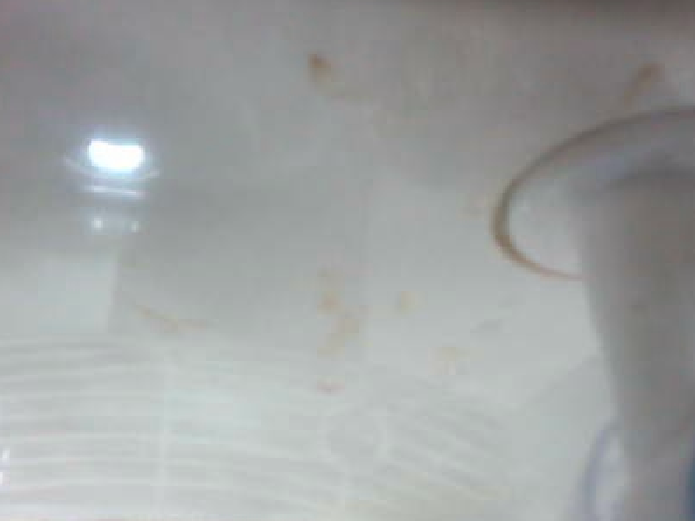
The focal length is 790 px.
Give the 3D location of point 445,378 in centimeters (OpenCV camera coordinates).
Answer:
(1.7, 2.1, 13.9)

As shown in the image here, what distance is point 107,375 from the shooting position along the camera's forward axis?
134 mm

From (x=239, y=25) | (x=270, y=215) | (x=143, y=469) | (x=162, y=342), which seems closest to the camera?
(x=239, y=25)

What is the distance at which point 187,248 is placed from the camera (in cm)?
10.1

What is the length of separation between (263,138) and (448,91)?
0.020 metres

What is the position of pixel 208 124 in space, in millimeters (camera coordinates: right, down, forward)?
(-14, -14, 81)

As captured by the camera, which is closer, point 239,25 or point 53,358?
point 239,25

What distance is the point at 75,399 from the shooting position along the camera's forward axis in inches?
5.61

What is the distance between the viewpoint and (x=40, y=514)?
21.0cm

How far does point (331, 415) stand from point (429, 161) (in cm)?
7.9

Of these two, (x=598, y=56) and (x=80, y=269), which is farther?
(x=80, y=269)

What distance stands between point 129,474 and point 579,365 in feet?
0.351

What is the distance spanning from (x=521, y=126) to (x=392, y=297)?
37 mm

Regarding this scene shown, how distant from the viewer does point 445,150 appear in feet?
0.282

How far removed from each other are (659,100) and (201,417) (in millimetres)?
103

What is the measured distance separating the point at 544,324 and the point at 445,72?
57 mm

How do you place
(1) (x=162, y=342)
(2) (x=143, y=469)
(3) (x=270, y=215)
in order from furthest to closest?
(2) (x=143, y=469) → (1) (x=162, y=342) → (3) (x=270, y=215)

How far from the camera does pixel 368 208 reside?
0.094 meters

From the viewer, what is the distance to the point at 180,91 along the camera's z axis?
0.077 m

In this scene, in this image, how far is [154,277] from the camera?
0.107 meters

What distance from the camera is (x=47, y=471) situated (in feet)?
0.584

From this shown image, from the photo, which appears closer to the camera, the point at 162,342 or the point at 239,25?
the point at 239,25

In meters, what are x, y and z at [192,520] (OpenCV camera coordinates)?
(-0.044, 0.074, 0.221)
